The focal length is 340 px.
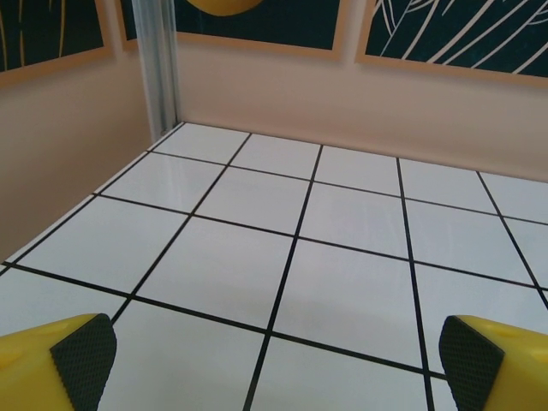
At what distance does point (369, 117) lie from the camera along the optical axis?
46.4 centimetres

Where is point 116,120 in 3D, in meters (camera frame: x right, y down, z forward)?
(-0.193, -0.108, 0.416)

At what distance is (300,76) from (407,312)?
0.334m

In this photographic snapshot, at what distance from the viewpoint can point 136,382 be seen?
189mm

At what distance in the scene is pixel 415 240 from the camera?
309mm

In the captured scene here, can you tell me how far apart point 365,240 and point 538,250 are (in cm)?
16.2

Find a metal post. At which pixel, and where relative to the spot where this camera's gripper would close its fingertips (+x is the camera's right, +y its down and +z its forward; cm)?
[161,68], offset (-15.2, -22.2, 36.4)

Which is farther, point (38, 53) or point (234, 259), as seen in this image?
point (38, 53)

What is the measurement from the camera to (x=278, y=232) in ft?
1.001

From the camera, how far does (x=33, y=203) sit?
32.9 cm

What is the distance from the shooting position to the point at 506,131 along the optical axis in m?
0.432

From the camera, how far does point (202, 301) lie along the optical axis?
0.780 ft

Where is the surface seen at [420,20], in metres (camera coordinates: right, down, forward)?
(0.173, -0.219, 0.391)

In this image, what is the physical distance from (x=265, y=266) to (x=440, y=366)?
0.136m

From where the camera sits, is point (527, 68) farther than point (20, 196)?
Yes

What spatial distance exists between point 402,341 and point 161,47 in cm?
44.0

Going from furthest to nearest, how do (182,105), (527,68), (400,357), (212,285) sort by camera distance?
1. (182,105)
2. (527,68)
3. (212,285)
4. (400,357)

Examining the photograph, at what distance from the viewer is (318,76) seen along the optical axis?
0.450 m
